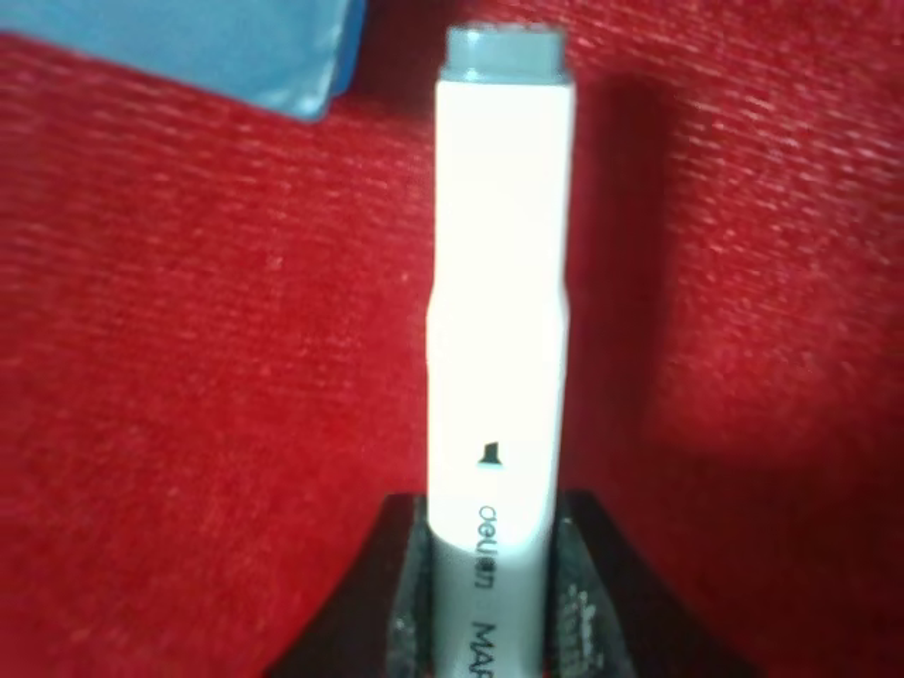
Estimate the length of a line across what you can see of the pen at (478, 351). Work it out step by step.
Real size ≈ 1.6 cm
Opposite edges: (427, 350), (567, 354)
Apparent size = sqrt((567 - 427)^2 + (354 - 350)^2) = 140 px
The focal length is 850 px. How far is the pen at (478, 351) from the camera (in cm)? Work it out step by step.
Depth = focal length * real size / apparent size = 850 * 1.6 / 140 = 9.7 cm
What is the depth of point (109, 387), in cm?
14.8
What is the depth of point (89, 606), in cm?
9.1
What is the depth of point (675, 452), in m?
0.146
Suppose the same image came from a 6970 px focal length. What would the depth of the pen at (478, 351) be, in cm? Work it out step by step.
Depth = focal length * real size / apparent size = 6970 * 1.6 / 140 = 79.7 cm
